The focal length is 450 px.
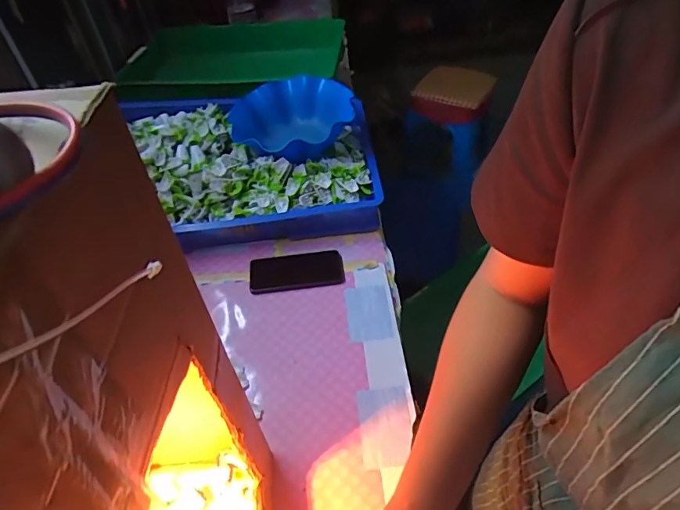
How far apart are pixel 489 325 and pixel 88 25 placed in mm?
1251

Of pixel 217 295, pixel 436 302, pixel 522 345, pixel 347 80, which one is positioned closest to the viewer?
pixel 522 345

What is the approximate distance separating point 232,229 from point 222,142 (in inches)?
7.52

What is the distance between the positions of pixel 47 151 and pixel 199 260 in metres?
0.636

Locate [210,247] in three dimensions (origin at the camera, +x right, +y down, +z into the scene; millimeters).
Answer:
(-244, -14, 859)

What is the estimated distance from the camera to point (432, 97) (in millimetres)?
1754

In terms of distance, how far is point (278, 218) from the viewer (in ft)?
2.632

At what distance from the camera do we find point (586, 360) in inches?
10.36

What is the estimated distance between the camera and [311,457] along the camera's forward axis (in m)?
0.588

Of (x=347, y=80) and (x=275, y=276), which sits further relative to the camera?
(x=347, y=80)

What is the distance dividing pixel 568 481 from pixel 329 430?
0.369 metres

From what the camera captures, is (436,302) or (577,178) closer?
(577,178)

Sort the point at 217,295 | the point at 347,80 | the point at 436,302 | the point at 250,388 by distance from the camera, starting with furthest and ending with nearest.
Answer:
1. the point at 347,80
2. the point at 436,302
3. the point at 217,295
4. the point at 250,388

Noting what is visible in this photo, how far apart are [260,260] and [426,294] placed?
22.48 inches

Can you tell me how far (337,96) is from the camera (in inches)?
36.81

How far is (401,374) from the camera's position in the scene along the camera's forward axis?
0.661 m

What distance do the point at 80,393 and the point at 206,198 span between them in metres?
0.671

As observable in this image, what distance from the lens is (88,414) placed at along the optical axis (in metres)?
0.197

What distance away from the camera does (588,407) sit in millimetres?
251

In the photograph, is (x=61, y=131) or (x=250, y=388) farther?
(x=250, y=388)

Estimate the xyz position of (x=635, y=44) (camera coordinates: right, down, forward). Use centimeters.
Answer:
(12.6, -9.0, 19.4)

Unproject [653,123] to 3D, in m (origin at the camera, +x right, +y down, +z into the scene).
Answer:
(0.136, -0.057, 0.196)

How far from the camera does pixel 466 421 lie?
37.4cm
